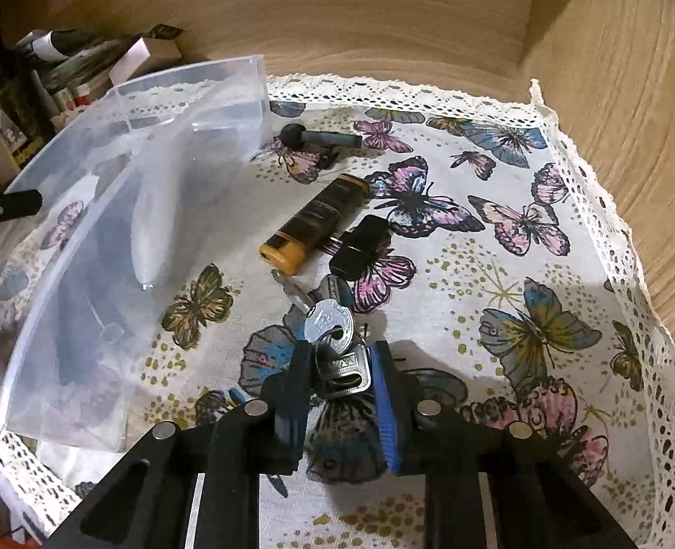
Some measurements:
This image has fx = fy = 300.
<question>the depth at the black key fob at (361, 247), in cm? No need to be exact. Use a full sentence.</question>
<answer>From the lens, the black key fob at (361, 247) is about 16 cm away.</answer>
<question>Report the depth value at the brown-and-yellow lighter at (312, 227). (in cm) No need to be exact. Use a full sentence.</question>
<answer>The z-distance from the camera to the brown-and-yellow lighter at (312, 227) is 16 cm.</answer>
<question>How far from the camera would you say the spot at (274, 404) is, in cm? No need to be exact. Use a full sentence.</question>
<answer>The camera is separated from the spot at (274, 404) by 8 cm.</answer>
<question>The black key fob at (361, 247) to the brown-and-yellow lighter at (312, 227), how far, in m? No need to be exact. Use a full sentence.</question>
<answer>The Euclidean distance from the black key fob at (361, 247) to the brown-and-yellow lighter at (312, 227) measures 0.03 m.</answer>
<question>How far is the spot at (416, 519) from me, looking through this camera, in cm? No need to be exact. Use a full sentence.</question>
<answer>In this image, the depth of the spot at (416, 519) is roughly 8 cm.</answer>
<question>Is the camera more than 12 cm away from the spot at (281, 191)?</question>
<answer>yes</answer>
